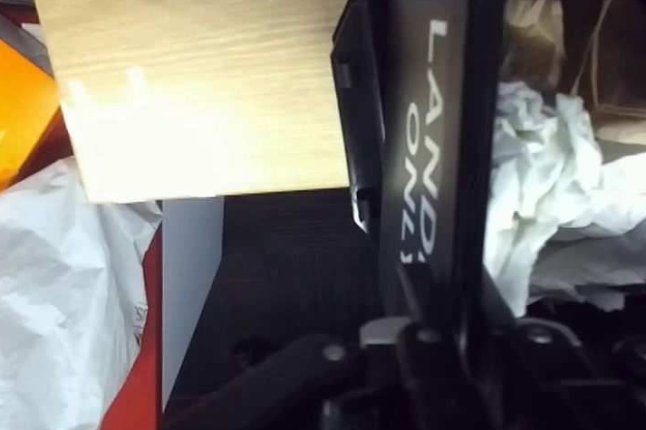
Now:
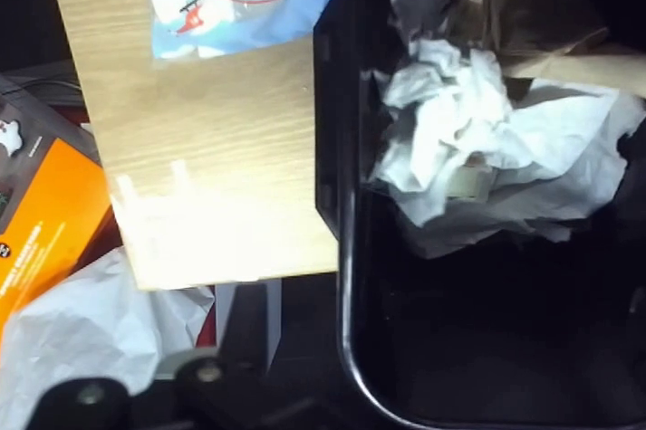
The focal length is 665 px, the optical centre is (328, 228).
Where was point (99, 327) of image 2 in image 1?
[44, 240]
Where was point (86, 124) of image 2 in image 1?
[30, 24]
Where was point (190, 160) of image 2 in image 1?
[148, 68]
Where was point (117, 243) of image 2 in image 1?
[64, 153]
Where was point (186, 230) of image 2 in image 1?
[140, 142]
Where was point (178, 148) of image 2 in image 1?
[135, 55]
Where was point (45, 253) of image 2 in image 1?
out of view
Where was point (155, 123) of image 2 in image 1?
[110, 26]
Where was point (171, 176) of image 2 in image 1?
[127, 83]
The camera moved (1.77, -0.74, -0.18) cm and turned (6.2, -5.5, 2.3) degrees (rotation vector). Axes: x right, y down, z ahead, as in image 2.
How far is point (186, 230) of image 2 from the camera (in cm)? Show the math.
In image 1: (140, 142)
Lens distortion: small
Corrected for the turn = (140, 142) rotated by (-6.2, 5.5, -2.3) degrees = (207, 222)
Disparity in x = 207 − 186 = 21 px
Pixels from centre = 207 − 328 = -121 px
Depth = (focal length × move right − pixels from centre × move ahead) ÷ disparity = (665 × 1.77 − (-121) × (-0.18)) ÷ 21 = (1177.05 − 21.78) ÷ 21 = 1155.27 ÷ 21 = 55.0 cm
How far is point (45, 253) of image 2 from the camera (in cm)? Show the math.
In image 1: out of view, so can't triangulate
Estimated depth ≈ 71.4 cm
